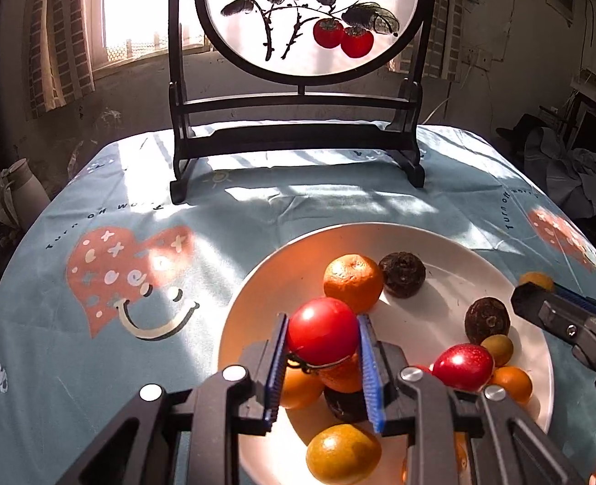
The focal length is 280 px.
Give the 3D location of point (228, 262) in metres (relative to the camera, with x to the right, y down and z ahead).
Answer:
(-0.065, 0.018, 0.260)

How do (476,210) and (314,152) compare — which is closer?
(476,210)

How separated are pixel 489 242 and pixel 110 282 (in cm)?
42.1

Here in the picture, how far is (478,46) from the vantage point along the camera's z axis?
30.32 inches

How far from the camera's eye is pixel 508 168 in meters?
0.431

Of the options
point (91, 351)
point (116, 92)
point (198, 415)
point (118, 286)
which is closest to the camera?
point (198, 415)

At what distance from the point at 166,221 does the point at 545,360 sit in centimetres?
39.9

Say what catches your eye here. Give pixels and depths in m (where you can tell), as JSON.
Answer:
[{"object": "white plate", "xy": [436, 252], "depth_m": 0.245}, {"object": "red tomato", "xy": [321, 330], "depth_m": 0.103}, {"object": "yellowish citrus", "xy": [536, 279]}, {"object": "greenish citrus", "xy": [344, 454], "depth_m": 0.110}, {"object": "round painted screen", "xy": [312, 18], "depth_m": 0.276}, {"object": "tablecloth", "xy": [130, 270], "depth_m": 0.244}]

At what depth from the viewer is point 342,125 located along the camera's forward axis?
0.390 metres

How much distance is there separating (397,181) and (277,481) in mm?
385

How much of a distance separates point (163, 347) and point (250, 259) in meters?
0.115

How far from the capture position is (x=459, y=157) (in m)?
0.463

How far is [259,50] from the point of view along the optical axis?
312 millimetres

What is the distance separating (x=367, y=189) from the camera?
0.359 metres

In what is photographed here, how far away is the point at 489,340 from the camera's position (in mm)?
164

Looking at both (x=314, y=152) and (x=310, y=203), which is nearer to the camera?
(x=310, y=203)

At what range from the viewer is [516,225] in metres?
0.305

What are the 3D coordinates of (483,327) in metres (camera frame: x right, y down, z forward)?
(0.146, 0.068, 0.180)
